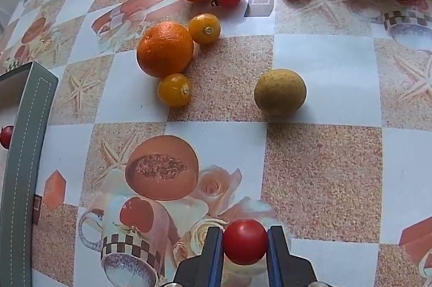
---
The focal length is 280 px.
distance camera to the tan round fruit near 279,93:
5 inches
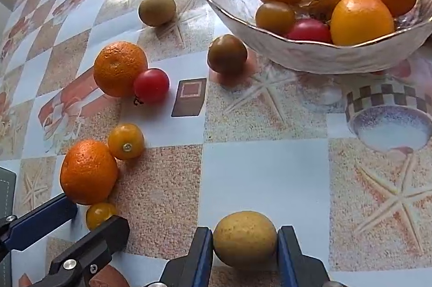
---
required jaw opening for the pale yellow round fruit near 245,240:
1 inch
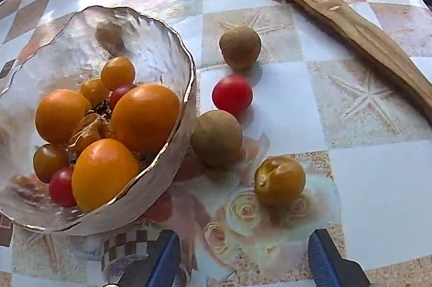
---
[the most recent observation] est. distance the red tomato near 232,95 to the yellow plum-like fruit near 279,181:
2 inches
